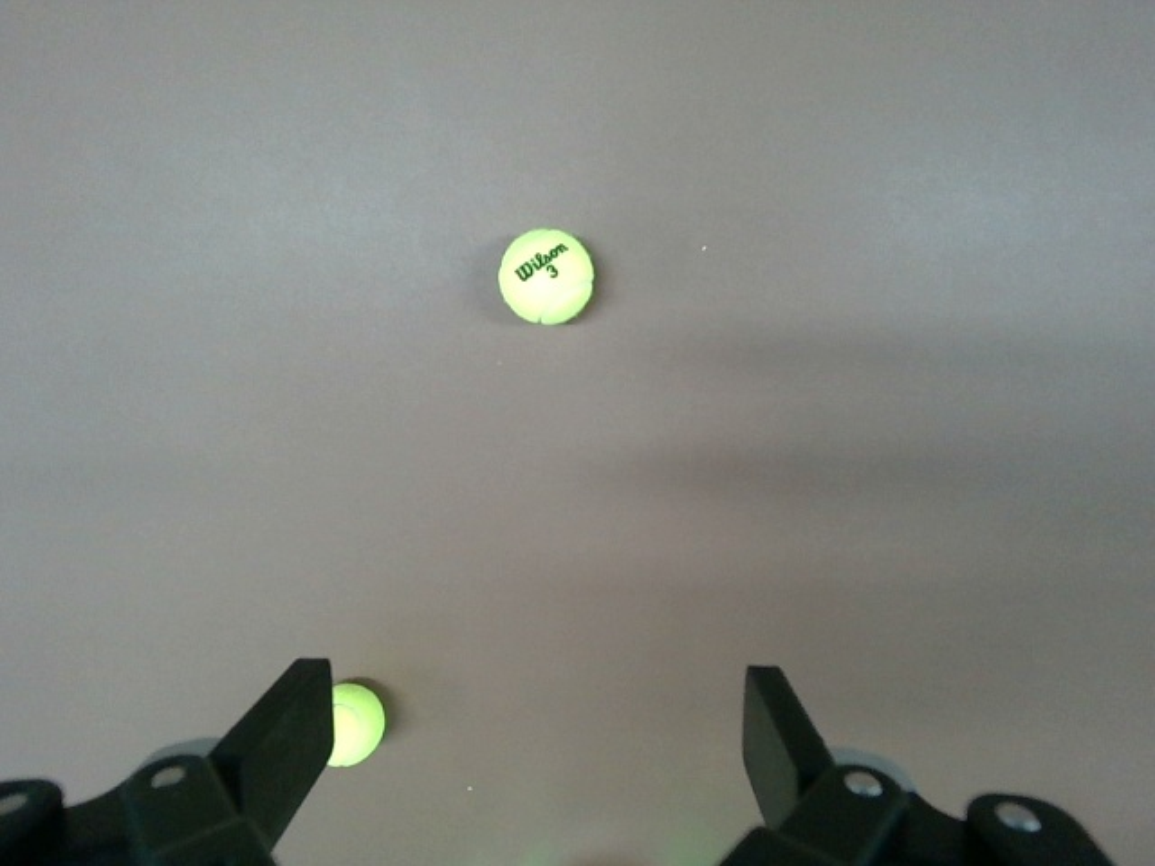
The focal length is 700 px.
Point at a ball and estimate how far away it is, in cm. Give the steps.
Position in the image: (547, 276)
Edges: (497, 276), (594, 276)
Span in pixels = 594 - 497 = 97 px
Real span ≈ 6.9 cm
Distance from the camera = focal length * real span / span in pixels = 700 * 6.9 / 97 = 49.8 cm
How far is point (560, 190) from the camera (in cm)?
53.1
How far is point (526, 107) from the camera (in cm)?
51.8
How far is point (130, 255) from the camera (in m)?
0.547
